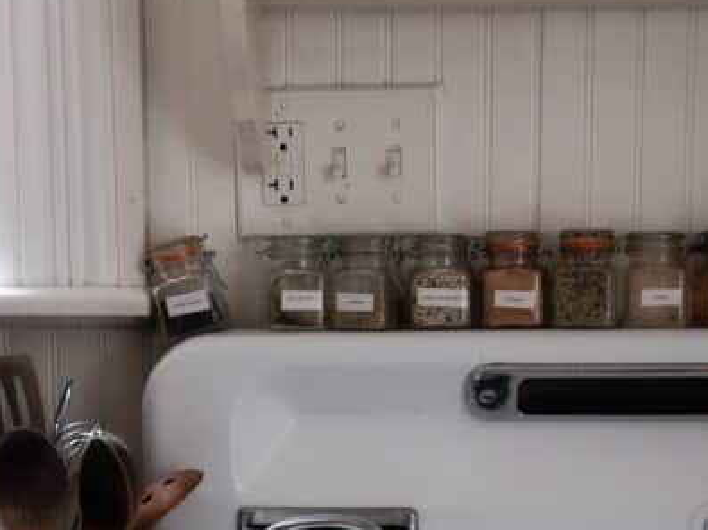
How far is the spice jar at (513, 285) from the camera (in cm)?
126.9
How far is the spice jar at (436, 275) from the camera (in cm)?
127.4
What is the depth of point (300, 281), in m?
1.285
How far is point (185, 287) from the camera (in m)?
1.317
